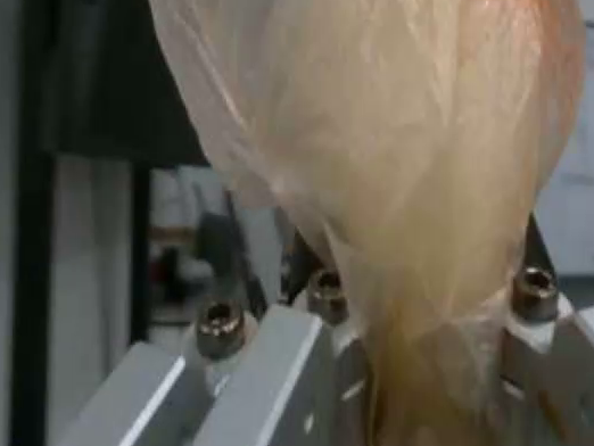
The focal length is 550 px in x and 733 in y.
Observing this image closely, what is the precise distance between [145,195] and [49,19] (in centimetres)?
60.0

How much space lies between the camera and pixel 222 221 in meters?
2.53

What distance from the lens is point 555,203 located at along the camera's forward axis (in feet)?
8.85

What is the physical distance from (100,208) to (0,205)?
354 millimetres

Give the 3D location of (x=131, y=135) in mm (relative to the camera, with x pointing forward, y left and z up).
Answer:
(979, 283, 114)

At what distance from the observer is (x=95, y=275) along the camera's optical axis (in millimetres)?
1262

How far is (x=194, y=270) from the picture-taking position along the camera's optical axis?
2.11 metres

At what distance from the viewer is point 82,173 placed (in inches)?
45.76

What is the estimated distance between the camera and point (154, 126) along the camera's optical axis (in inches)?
42.69

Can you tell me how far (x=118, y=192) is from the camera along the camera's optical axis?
4.470 ft

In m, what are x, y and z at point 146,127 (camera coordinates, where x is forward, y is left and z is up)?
(1.047, 0.276, 0.133)

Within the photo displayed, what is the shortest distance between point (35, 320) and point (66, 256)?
0.30 meters

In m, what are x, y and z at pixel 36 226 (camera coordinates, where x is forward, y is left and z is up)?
(0.823, 0.366, -0.002)

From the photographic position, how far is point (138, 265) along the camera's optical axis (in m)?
1.39

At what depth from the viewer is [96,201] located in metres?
1.24
